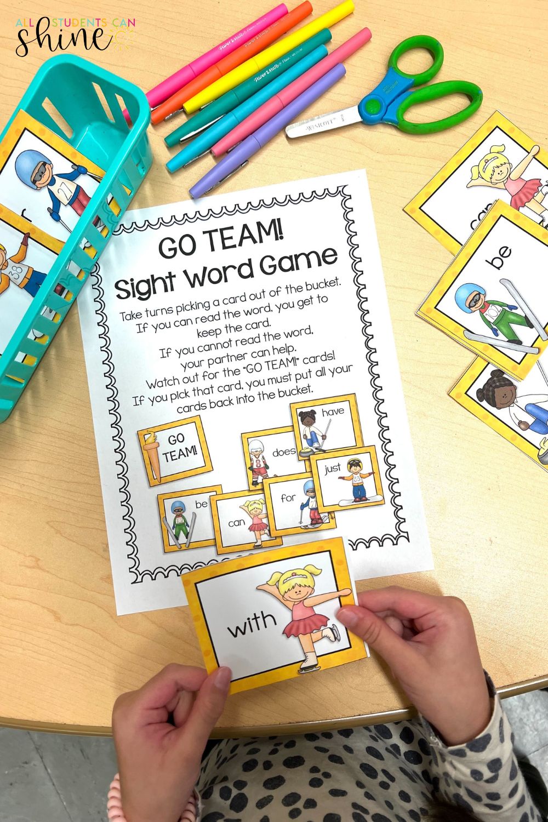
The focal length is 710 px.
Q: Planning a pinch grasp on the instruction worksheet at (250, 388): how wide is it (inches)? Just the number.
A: 8.6
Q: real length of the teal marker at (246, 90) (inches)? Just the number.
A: 5.5
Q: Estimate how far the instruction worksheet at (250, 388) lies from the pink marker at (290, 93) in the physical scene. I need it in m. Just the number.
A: 0.209
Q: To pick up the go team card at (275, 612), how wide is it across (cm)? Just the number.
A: 10.8
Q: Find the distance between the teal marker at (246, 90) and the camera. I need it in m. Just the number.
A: 0.500
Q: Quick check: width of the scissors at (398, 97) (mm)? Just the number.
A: 57
